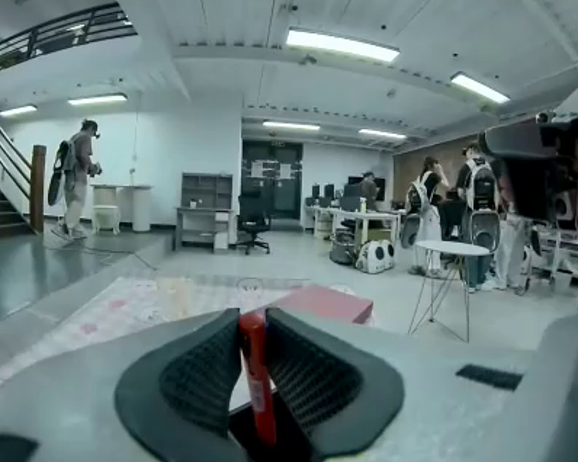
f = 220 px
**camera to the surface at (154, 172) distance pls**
Estimated at 3.31 metres.

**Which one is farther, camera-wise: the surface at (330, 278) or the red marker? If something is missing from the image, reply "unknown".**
The surface at (330, 278) is the farther one.

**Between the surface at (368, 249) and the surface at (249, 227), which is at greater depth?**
I'd go with the surface at (249, 227).

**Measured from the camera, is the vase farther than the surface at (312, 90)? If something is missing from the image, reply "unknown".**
unknown

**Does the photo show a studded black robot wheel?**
No

